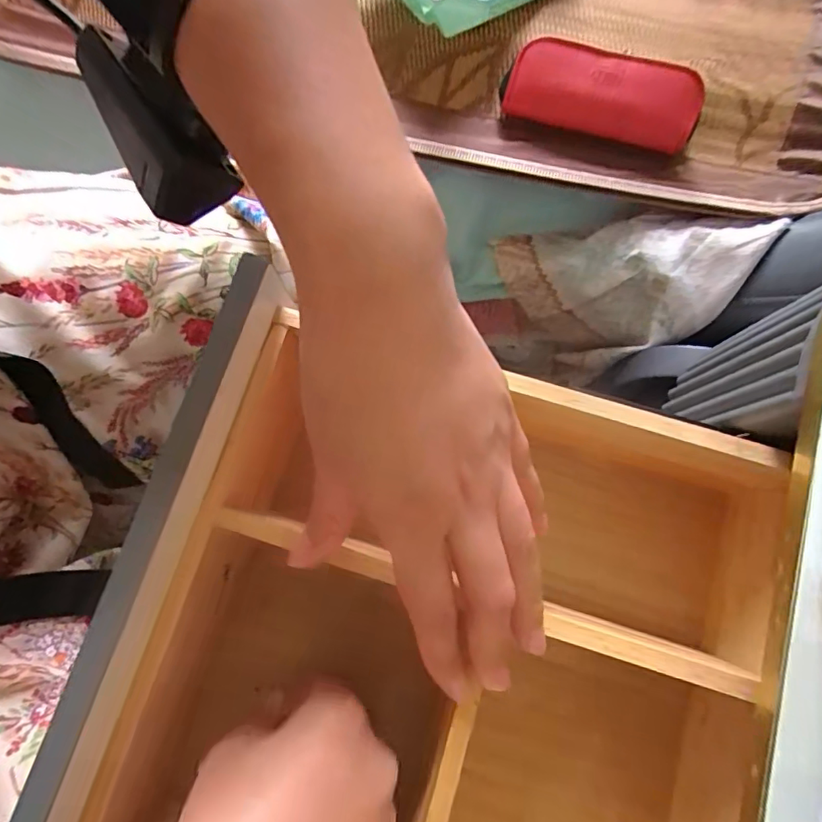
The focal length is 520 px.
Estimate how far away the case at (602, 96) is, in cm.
38.5
